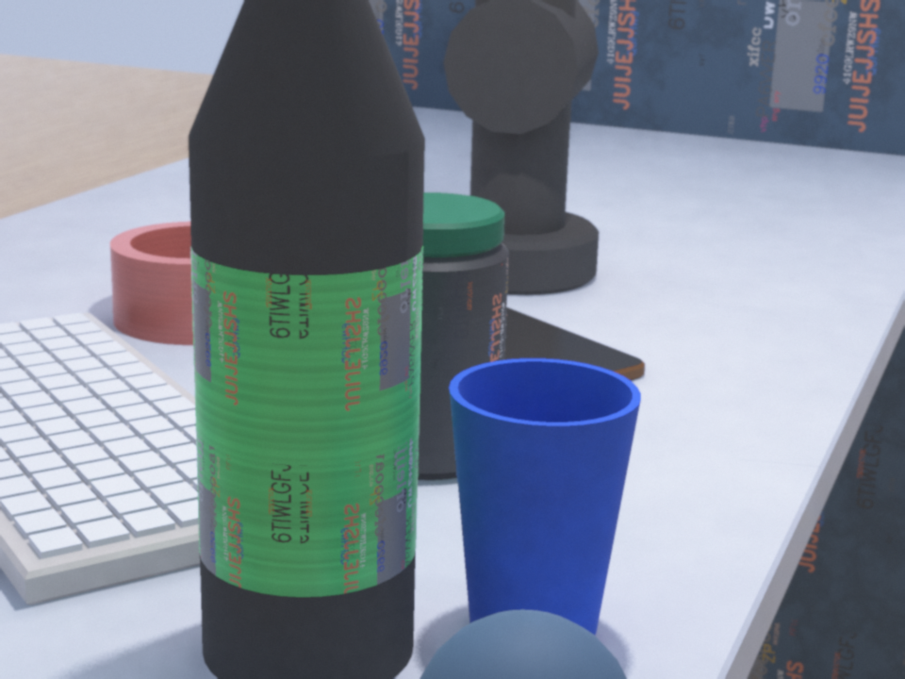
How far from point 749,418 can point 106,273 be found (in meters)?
0.447

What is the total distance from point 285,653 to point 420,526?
14.7 cm

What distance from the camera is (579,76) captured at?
939 millimetres

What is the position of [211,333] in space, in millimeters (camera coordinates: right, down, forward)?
(-77, -2, 480)

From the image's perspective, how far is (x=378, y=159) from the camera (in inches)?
18.07

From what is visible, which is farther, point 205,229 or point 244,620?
point 244,620

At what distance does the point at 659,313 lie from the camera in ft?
3.088

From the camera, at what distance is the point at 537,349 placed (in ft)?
2.765

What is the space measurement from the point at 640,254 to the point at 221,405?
631mm

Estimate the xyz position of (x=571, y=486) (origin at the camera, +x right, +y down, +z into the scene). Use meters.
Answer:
(0.041, 0.050, 0.513)

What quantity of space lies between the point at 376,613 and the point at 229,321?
11.4cm

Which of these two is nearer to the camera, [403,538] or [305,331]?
[305,331]

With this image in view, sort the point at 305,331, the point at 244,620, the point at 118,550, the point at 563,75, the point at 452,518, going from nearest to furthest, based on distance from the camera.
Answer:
1. the point at 305,331
2. the point at 244,620
3. the point at 118,550
4. the point at 452,518
5. the point at 563,75

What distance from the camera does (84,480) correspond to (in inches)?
25.27

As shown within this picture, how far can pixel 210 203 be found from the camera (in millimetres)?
466

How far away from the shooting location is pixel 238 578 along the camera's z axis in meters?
0.501

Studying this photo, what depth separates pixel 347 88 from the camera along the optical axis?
45.6 centimetres
